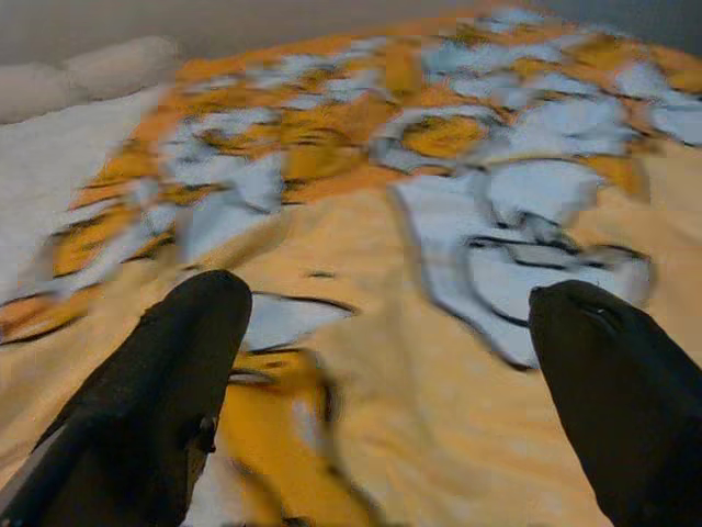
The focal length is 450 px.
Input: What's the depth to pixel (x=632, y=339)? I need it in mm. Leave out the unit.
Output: 72
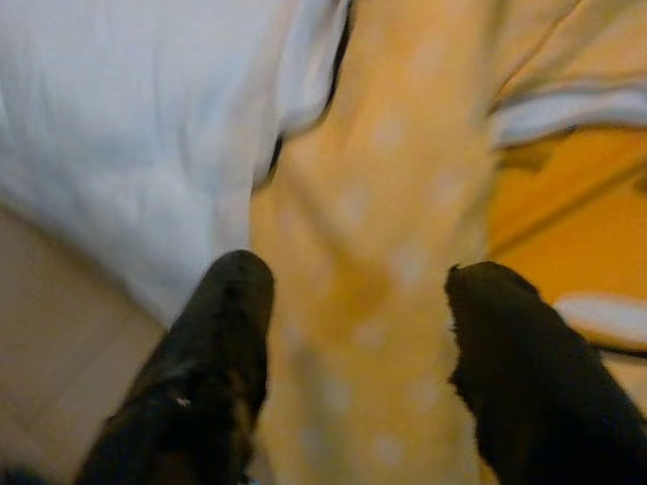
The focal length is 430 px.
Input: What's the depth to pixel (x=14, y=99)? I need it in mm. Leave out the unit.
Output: 246
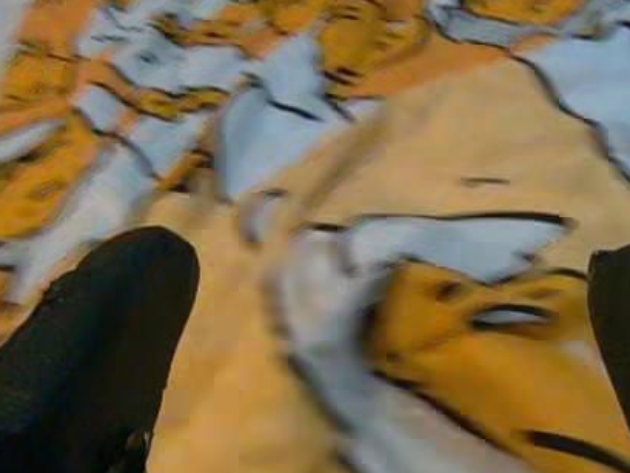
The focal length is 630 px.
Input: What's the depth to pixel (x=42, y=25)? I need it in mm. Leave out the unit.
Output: 778
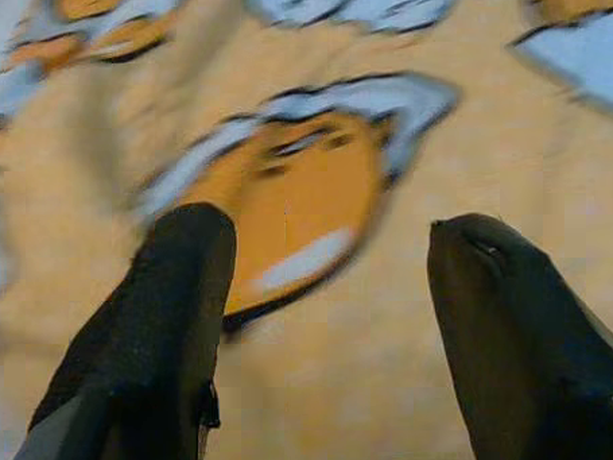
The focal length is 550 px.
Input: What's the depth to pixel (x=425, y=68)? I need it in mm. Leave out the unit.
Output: 347
